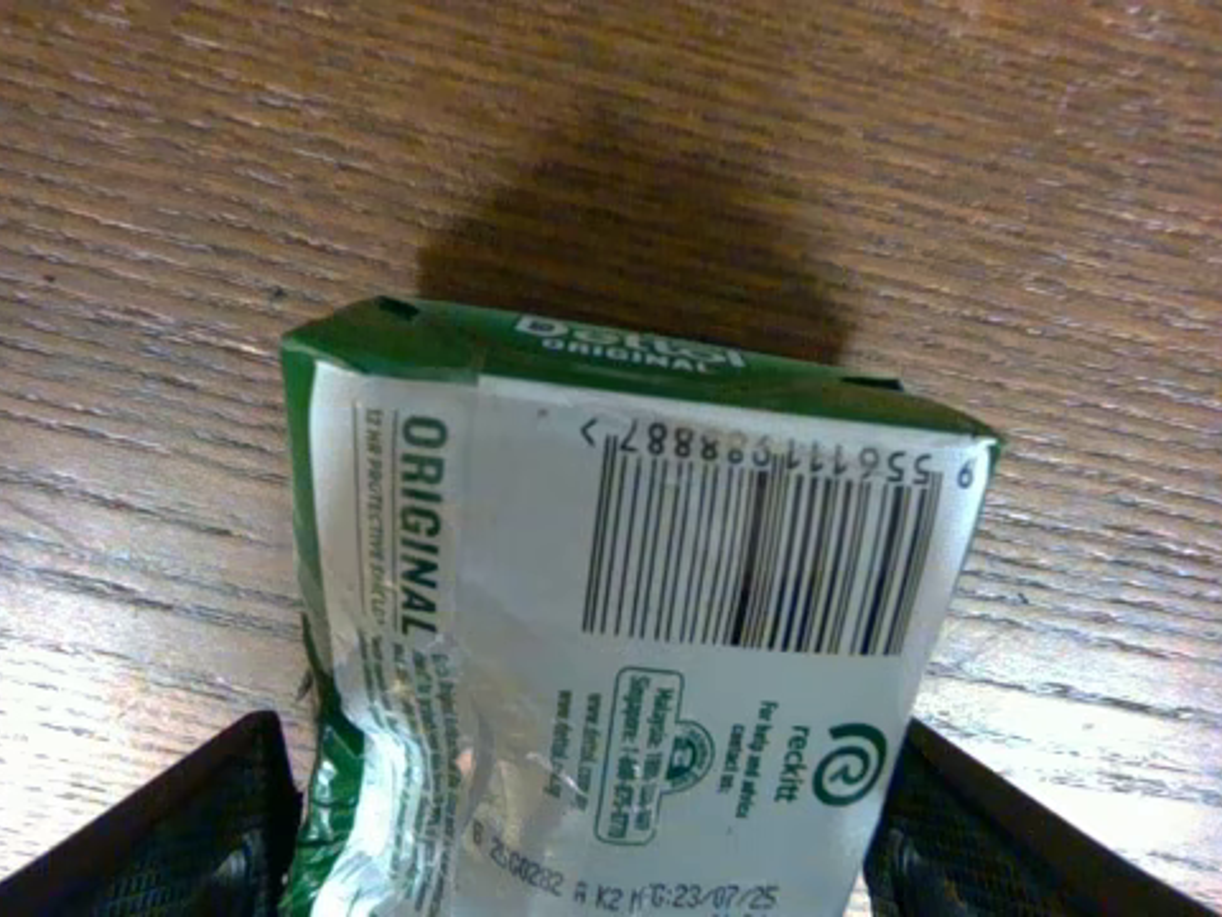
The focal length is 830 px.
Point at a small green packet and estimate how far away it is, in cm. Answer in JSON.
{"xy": [637, 523], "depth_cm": 5.8}
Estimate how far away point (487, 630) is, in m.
0.061
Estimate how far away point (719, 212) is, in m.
0.081
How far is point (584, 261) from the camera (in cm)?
8.3
